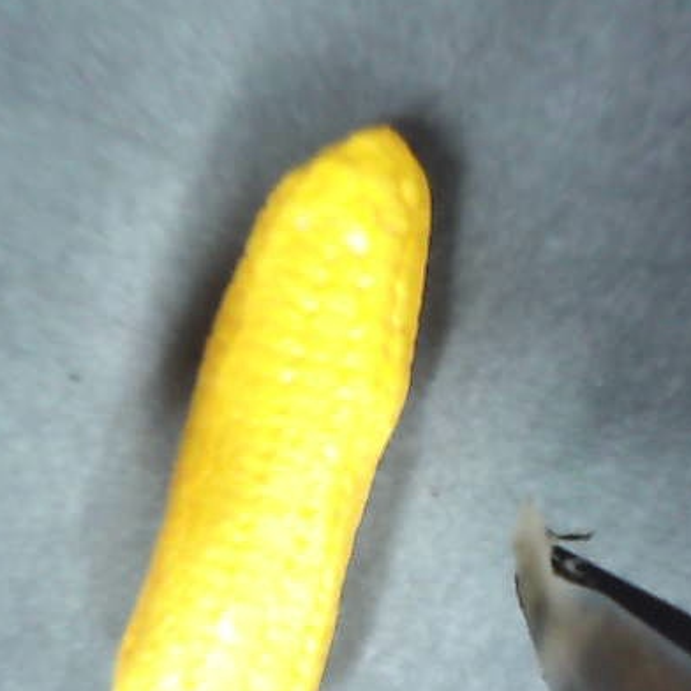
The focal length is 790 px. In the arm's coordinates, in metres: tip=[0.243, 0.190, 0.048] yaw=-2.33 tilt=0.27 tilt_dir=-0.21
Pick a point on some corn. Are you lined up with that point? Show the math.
Corn: at (279, 489)
Spot straight below the gripper: (251, 540)
Offset right in the image ≈ 0.005 m
Offset up in the image ≈ 0.009 m
Image right, in the arm's axes = (cos(yaw), sin(yaw)) = (cos(-2.33), sin(-2.33)) = (-0.688, -0.725)
Image up, in the arm's axes = (-sin(yaw), cos(yaw)) = (0.725, -0.688)
Move = offset right · image right + offset up · image up = 0.005 · (-0.688, -0.725) + 0.009 · (0.725, -0.688) = (0.003, -0.010) m
New position = tip + move = (0.243, 0.190) + (0.003, -0.010) = (0.246, 0.180) m
Length of the move = √(0.003² + (-0.010)²) = 0.010 m
Lined up (within 0.02 m)? 0.010 < 0.02, so yes
